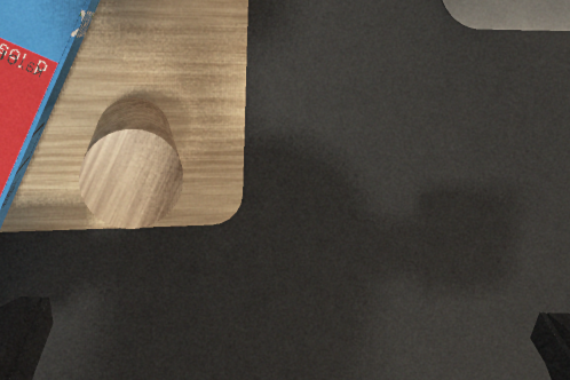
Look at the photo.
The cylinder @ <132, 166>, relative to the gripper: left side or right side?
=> Left, judging by the image.
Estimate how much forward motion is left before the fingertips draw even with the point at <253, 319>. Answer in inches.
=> About 2 inches, forward only.
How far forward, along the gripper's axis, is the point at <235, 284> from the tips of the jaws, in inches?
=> Roughly 2 inches ahead of the tips.
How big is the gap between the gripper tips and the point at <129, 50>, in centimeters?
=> 9 centimeters from the fingertips.
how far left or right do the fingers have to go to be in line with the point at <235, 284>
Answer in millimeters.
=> Maybe 11 millimeters left.
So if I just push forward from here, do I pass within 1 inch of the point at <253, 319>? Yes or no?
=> no
